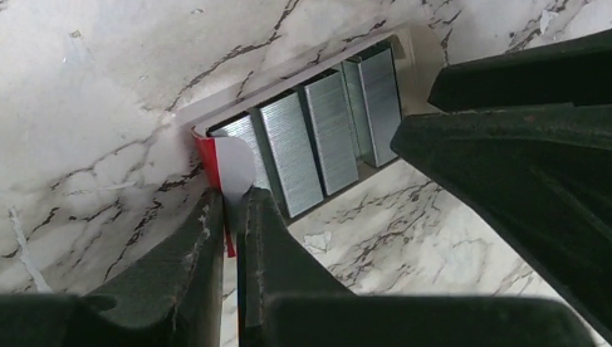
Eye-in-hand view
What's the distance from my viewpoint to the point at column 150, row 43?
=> About 13.0 centimetres.
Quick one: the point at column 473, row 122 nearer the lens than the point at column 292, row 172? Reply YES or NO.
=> YES
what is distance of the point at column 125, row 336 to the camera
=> Roughly 4.1 centimetres from the viewpoint.
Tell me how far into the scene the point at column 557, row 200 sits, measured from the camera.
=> 13.4 centimetres or so.
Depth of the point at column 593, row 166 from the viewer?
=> It's roughly 12.3 centimetres from the lens.
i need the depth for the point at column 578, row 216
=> 13.4 centimetres, roughly.
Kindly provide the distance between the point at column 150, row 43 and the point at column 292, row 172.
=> It comes to 5.4 centimetres.
